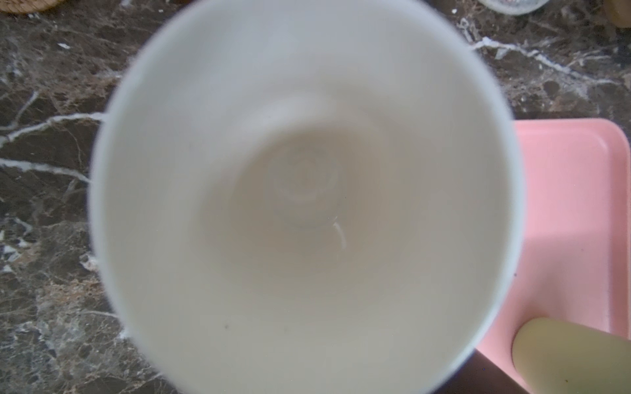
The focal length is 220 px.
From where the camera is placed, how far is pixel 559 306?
20.7 centimetres

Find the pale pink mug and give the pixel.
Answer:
[307,198]

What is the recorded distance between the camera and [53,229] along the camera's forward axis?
0.544 ft

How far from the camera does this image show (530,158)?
0.20 m

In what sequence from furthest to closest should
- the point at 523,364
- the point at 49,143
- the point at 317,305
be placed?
the point at 523,364, the point at 49,143, the point at 317,305

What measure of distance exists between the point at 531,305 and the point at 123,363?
351mm

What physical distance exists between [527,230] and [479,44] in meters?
0.16

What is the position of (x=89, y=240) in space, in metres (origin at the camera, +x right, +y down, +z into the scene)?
(-0.170, 0.031, 0.168)

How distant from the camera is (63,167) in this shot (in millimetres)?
166

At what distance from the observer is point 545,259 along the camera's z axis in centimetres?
20.5

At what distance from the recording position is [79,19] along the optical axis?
16.5 centimetres

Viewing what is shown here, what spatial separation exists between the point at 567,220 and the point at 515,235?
25.2cm

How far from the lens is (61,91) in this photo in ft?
0.54

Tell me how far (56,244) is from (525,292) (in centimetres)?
39.2

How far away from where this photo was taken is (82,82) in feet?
0.54

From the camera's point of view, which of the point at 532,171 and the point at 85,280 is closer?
the point at 85,280

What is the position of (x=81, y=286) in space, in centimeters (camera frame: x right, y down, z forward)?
(-17.7, 6.4, 16.8)

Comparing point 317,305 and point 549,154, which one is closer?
point 317,305
